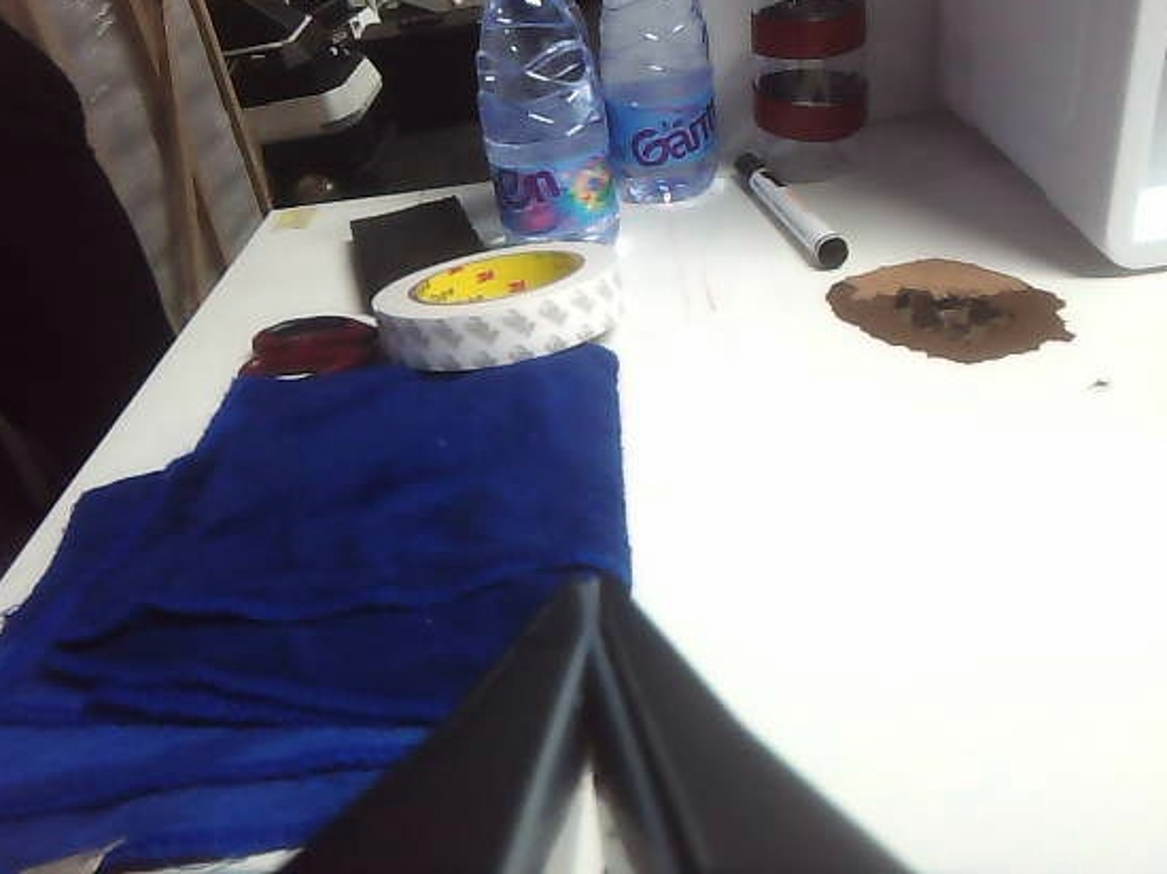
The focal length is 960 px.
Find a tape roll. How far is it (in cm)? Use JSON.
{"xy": [482, 310], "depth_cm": 40.8}
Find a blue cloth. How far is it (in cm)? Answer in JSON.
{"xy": [285, 599], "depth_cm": 31.2}
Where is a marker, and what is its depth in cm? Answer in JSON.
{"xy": [828, 249], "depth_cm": 48.3}
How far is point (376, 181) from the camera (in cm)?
300.2
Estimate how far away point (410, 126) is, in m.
3.503
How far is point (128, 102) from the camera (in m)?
1.913
